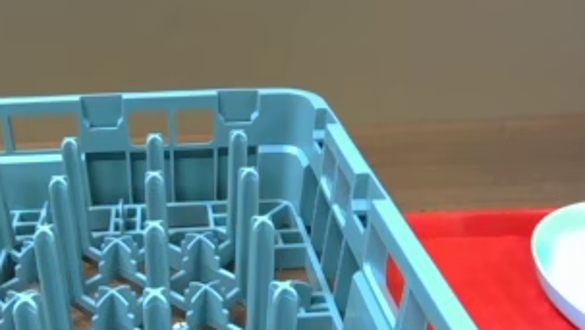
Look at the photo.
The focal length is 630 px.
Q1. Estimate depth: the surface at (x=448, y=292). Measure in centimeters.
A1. around 24.2 cm

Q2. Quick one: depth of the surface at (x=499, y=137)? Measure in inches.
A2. around 25.1 in

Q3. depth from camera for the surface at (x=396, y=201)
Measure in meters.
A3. around 0.515 m

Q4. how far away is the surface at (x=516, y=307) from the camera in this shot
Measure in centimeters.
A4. around 39.8 cm

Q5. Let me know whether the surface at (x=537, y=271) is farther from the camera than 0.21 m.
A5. yes

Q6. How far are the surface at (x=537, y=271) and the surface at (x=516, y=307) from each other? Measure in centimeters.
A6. around 2.8 cm

